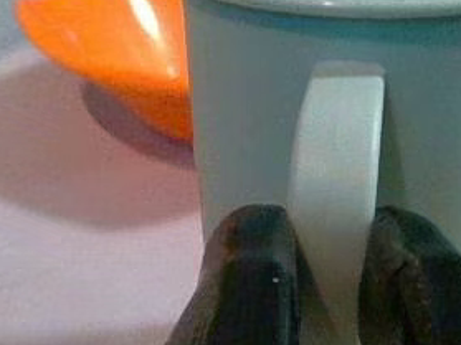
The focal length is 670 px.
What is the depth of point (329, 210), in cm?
9.1
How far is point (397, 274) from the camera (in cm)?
7.6
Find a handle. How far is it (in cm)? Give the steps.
Pixel: (332, 185)
Endpoints: (288, 205), (372, 214)
Span in pixels = √((372 - 288)² + (214 - 205)²) = 84 px
Actual span ≈ 1.1 cm
Depth = focal length × actual span / span in pixels = 670 × 1.1 / 84 = 8.8 cm
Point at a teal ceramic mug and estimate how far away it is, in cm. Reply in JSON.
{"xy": [365, 50], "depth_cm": 11.3}
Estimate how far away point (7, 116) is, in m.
0.331
